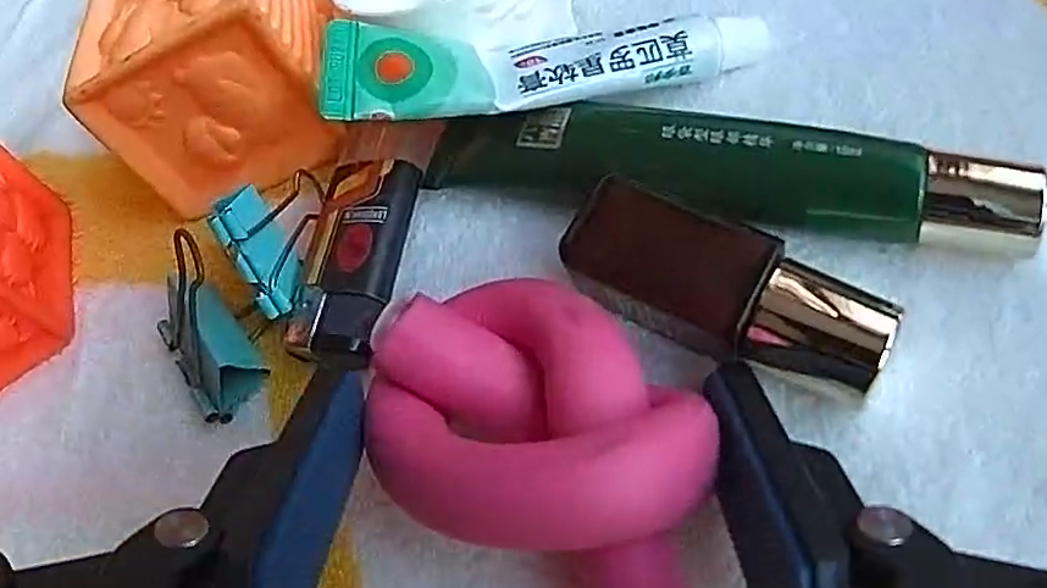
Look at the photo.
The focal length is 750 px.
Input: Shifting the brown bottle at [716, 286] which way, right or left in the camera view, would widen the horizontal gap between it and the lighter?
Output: right
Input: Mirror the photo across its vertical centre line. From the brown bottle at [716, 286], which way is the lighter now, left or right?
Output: right
